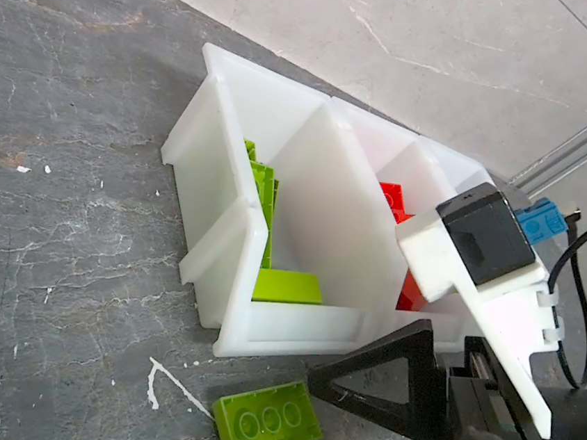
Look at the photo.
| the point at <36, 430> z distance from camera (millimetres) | 194 |
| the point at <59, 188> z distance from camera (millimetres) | 263 |
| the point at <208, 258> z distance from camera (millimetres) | 264 |
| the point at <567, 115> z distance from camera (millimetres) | 835 |
